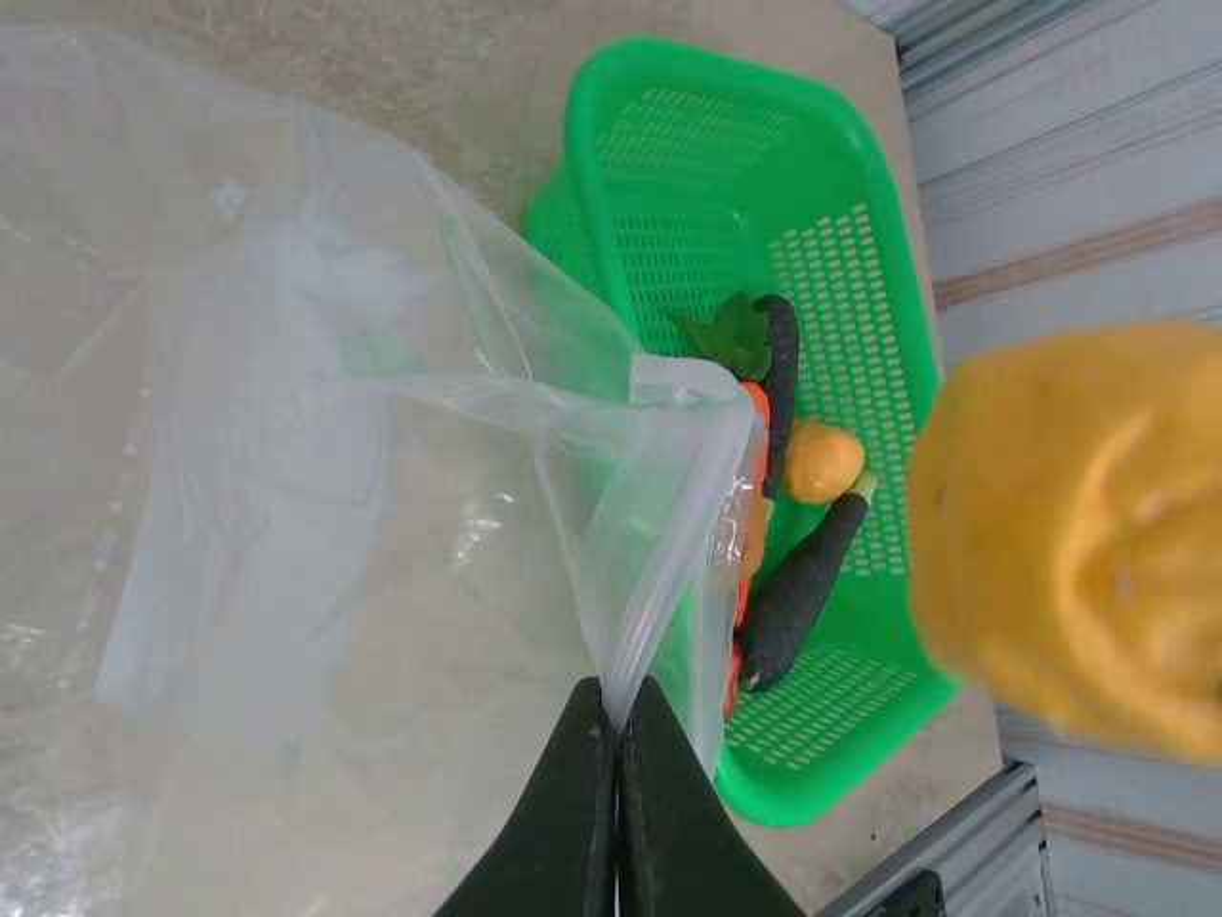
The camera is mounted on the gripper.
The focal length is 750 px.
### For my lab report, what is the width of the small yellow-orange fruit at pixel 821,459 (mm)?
Around 50 millimetres across.

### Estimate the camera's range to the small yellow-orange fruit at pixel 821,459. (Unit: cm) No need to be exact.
Approximately 48 centimetres.

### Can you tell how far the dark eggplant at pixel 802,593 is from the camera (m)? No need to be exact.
That's 0.46 metres.

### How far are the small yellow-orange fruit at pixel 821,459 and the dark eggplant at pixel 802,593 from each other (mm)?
roughly 87 millimetres

